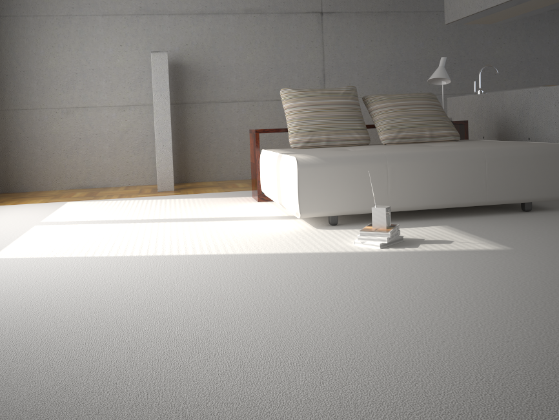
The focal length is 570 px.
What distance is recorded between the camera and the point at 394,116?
5478 mm

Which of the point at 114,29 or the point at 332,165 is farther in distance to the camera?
the point at 114,29

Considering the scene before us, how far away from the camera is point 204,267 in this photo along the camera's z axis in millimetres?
3144

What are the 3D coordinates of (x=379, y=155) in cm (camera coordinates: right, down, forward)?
(73, -40, 418)

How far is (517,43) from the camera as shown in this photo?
27.9 feet

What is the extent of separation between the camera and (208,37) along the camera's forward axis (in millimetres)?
7630

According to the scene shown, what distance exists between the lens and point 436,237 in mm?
3709

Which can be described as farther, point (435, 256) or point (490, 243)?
point (490, 243)

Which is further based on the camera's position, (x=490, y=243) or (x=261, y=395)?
(x=490, y=243)

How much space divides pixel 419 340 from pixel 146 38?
21.3 ft

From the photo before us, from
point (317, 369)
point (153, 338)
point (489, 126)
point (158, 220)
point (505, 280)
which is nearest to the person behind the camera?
point (317, 369)

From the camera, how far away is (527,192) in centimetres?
440

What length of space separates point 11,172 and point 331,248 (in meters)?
5.52

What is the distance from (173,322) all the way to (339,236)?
5.85 feet

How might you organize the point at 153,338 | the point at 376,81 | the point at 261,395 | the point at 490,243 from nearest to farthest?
the point at 261,395, the point at 153,338, the point at 490,243, the point at 376,81

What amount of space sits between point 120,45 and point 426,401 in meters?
6.90

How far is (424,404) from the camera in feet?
5.27

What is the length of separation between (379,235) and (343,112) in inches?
89.2

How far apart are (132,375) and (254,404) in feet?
1.46

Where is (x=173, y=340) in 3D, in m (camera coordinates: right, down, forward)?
(-0.38, 0.47, 2.11)

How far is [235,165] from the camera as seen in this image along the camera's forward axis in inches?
313

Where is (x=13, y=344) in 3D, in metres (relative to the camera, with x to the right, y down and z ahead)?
(-0.97, 0.49, 2.12)

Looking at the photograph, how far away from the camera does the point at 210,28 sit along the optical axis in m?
7.62
